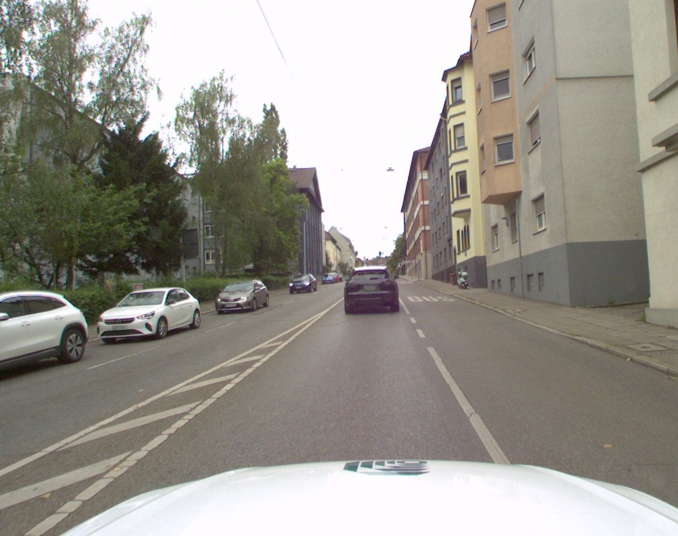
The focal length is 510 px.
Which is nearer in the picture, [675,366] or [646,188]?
[675,366]

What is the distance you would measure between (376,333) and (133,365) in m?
5.47

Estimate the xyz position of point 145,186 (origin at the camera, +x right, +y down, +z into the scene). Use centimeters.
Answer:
(-962, -405, 2657)

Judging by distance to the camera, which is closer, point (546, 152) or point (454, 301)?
point (546, 152)

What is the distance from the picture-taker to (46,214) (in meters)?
19.3

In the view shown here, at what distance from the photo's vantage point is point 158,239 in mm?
25972

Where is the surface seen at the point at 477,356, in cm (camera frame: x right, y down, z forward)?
(251, 157, 899)

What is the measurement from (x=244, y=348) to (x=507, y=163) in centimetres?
1520

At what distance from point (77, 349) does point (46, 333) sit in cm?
98

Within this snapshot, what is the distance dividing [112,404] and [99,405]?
181 millimetres

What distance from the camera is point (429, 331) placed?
41.7 feet

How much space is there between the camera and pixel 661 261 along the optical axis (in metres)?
10.9

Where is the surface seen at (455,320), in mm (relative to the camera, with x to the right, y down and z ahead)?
(3546, 1545, 15104)

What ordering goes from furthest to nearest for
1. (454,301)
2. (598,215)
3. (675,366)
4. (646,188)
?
1. (454,301)
2. (598,215)
3. (646,188)
4. (675,366)

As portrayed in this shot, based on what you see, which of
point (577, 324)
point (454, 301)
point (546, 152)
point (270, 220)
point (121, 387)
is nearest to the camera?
point (121, 387)

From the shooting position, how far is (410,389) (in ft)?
22.5

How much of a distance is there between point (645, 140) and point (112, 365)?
12.7 meters

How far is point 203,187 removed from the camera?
1606 inches

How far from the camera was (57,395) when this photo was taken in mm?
7942

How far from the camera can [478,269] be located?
3320 cm

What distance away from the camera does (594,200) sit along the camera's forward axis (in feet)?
53.6

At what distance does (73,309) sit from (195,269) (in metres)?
46.0
